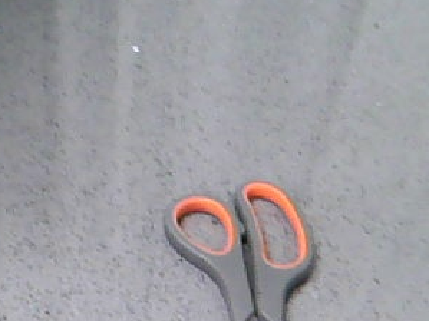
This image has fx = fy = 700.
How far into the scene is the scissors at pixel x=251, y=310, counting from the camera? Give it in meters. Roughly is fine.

0.34 m

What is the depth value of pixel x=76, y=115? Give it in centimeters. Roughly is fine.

46 cm

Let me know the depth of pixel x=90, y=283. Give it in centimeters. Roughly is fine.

35 cm

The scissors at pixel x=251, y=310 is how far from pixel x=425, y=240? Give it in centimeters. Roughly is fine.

12 cm

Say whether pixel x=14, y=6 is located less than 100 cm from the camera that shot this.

Yes

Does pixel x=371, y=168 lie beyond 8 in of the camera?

Yes

